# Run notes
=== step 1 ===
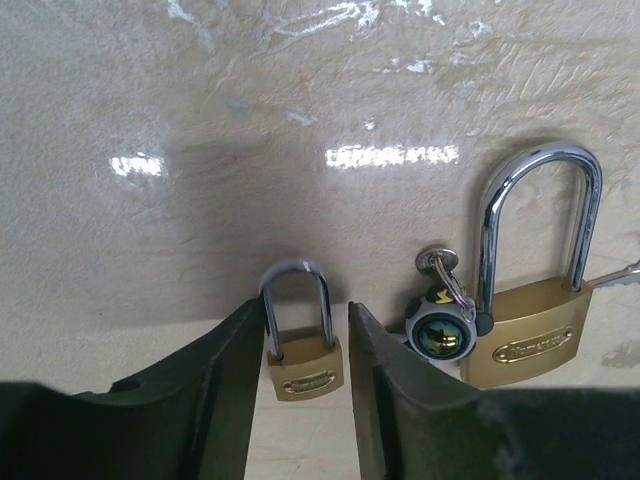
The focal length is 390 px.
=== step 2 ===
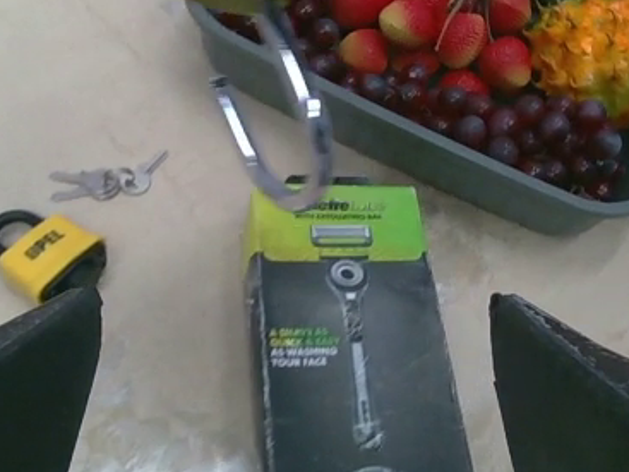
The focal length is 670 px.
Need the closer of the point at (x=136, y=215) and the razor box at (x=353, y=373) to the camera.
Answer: It looks like the razor box at (x=353, y=373) is nearer.
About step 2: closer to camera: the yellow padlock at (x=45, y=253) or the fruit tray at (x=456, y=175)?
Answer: The yellow padlock is in front.
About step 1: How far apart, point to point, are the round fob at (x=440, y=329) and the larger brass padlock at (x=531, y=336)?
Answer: Around 4.9 cm, point to point.
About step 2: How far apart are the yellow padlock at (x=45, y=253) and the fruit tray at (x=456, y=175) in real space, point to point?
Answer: I'd say 25.1 cm.
